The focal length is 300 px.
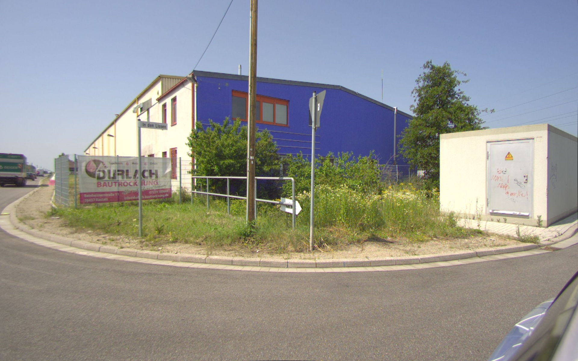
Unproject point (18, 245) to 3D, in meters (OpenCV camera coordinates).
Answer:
(-5.82, 1.43, 6.53)

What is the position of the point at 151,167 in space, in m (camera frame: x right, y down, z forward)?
(-5.65, -0.39, 12.64)

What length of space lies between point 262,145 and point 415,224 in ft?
28.5

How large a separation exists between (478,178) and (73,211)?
13.4 metres

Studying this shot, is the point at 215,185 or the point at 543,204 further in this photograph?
the point at 215,185

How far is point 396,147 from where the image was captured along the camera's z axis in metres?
26.1

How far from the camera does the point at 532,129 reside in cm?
875

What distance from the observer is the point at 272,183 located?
1598 cm

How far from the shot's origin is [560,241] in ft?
24.1

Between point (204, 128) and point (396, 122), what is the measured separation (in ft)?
57.3

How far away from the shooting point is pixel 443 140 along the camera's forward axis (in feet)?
35.1

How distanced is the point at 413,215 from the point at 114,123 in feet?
137

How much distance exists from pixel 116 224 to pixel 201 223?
243cm

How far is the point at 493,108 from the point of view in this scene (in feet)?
69.1

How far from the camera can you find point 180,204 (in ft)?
40.1

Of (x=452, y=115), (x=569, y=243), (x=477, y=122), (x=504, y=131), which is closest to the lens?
(x=569, y=243)

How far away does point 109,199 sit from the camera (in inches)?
461

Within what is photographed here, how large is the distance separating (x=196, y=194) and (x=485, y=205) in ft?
36.6

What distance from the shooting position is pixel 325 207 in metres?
8.16

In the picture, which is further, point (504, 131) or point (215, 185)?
point (215, 185)

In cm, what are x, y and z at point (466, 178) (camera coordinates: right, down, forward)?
(616, 4, 1018)

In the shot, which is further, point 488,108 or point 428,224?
point 488,108

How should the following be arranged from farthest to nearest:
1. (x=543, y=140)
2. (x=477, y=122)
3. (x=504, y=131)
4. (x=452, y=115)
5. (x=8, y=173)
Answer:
(x=8, y=173)
(x=477, y=122)
(x=452, y=115)
(x=504, y=131)
(x=543, y=140)
